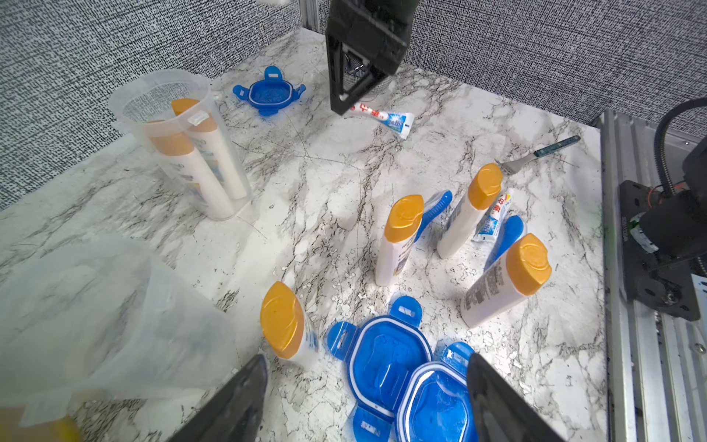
<question>Camera distance of the white orange-capped bottle @ (408, 207)?
a: 195 mm
b: 403 mm
c: 831 mm</question>
<answer>a</answer>
<question>How long is the small white plastic bottle @ (484, 188) from one end to the other?
a: 172 mm
b: 116 mm</question>
<answer>b</answer>
<question>The small white plastic bottle @ (484, 188) is how far from the camera?
a: 213 mm
b: 127 mm
c: 75 mm</question>
<answer>a</answer>
<question>I'd like to know the distance between the white orange-capped bottle @ (408, 207) and the small white plastic bottle @ (484, 188).
a: 103 mm
b: 147 mm
c: 73 mm</question>
<answer>c</answer>
